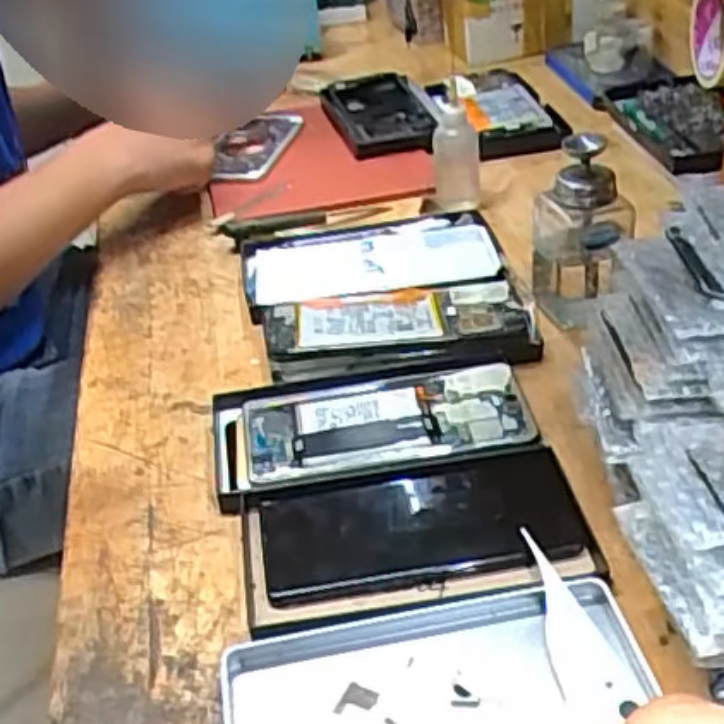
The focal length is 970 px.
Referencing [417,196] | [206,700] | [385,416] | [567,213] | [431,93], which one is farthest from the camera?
[431,93]

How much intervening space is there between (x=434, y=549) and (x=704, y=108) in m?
0.538

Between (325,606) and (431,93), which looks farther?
(431,93)

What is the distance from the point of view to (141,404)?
0.608 m

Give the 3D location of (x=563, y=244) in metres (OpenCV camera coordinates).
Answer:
(0.138, -0.080, 0.662)

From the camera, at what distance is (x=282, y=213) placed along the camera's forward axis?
79.5 centimetres

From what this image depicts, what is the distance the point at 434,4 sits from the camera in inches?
43.37

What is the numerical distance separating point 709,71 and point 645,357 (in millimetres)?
506

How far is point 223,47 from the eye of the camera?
1.025 m

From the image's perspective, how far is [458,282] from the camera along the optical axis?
664mm

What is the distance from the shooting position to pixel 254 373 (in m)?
0.633

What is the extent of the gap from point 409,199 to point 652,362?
16.16 inches

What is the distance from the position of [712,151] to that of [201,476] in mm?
511

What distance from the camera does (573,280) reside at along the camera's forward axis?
0.658 m

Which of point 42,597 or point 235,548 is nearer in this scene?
point 235,548

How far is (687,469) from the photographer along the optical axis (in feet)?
1.281

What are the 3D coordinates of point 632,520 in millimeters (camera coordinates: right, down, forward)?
(117, 69, 412)

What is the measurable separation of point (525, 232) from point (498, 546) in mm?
367

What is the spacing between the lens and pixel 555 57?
1050 mm

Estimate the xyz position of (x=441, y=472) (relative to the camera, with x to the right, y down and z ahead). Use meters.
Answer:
(0.043, 0.060, 0.519)

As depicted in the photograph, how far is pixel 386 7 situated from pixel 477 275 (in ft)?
2.007

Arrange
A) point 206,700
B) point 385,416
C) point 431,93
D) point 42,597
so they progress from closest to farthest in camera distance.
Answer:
point 206,700 < point 385,416 < point 431,93 < point 42,597

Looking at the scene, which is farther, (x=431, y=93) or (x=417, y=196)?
(x=431, y=93)
